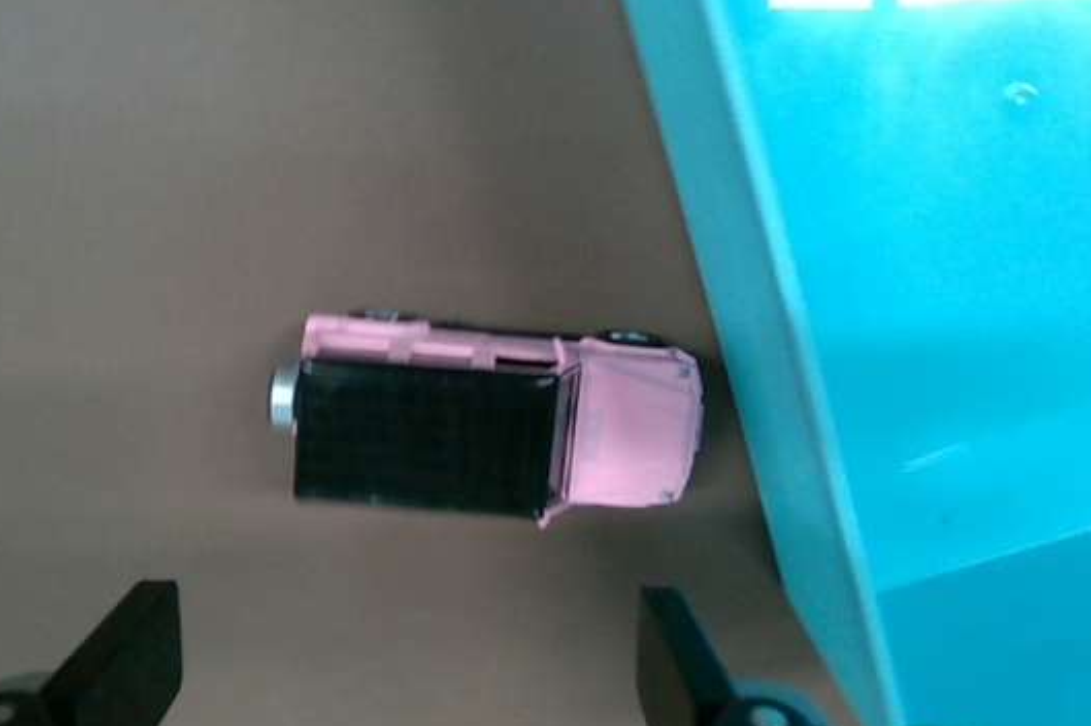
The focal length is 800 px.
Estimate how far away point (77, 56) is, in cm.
25.2
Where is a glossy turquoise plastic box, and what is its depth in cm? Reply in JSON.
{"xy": [891, 135], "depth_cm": 25.3}
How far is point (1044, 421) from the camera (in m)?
0.267
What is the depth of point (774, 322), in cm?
19.6
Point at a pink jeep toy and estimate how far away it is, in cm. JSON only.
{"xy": [407, 411], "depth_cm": 22.6}
